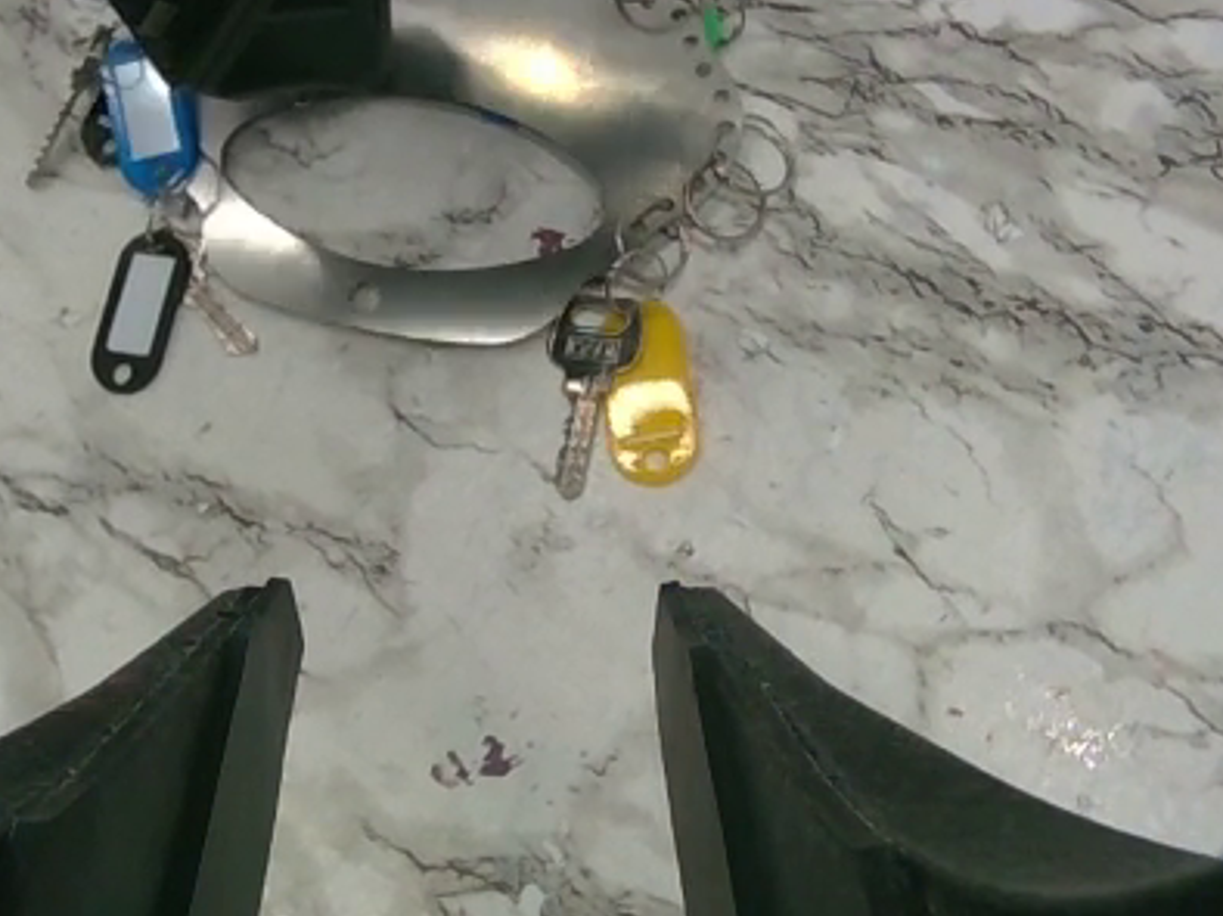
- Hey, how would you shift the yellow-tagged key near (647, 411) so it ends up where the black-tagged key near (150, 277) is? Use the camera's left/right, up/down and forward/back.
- Left: 0.14 metres / up: 0.04 metres / forward: 0.04 metres
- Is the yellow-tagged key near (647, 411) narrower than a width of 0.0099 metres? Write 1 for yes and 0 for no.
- 0
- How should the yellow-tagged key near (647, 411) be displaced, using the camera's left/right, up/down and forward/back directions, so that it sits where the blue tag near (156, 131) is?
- Left: 0.14 metres / up: 0.08 metres / forward: 0.05 metres
